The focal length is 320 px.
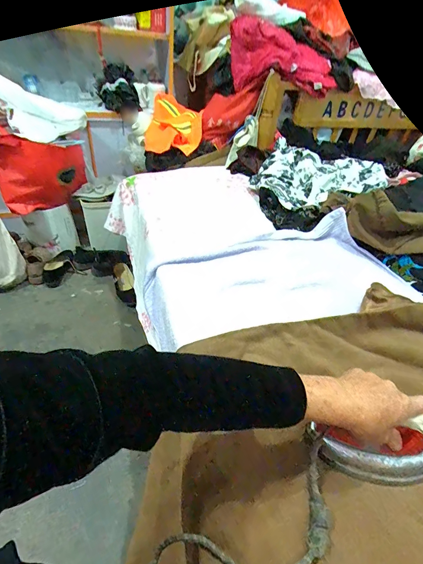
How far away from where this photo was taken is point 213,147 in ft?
4.07

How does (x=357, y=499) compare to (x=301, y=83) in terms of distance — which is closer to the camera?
(x=357, y=499)

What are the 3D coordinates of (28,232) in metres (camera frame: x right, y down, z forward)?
(-0.922, -0.249, 1.604)

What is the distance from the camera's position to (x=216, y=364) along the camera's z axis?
334 mm

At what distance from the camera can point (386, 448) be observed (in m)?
0.41

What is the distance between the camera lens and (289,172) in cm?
112.1

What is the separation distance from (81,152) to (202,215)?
0.73 metres

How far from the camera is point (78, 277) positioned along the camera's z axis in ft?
4.75

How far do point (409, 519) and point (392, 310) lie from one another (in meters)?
0.32

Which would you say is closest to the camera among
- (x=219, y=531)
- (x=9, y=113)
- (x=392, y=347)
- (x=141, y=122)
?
(x=219, y=531)

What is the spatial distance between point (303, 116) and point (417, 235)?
760 millimetres

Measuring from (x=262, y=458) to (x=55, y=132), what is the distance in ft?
4.78

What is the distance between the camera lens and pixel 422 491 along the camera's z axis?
0.41 meters

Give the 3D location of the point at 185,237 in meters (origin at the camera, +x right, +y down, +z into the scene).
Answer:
(-0.071, -0.120, 0.858)

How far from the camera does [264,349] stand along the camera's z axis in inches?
21.82

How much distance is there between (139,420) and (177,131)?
1.19 meters

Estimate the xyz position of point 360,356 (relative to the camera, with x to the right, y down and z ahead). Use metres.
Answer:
(0.258, 0.130, 0.548)

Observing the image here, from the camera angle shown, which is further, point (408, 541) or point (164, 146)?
point (164, 146)

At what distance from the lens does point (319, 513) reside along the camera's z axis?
36.6cm

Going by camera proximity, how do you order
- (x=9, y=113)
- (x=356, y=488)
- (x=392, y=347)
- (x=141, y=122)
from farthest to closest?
(x=141, y=122) → (x=9, y=113) → (x=392, y=347) → (x=356, y=488)

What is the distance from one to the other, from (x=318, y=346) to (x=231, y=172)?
0.84m

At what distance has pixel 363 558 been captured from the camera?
13.65 inches

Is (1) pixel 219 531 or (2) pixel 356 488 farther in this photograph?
(2) pixel 356 488
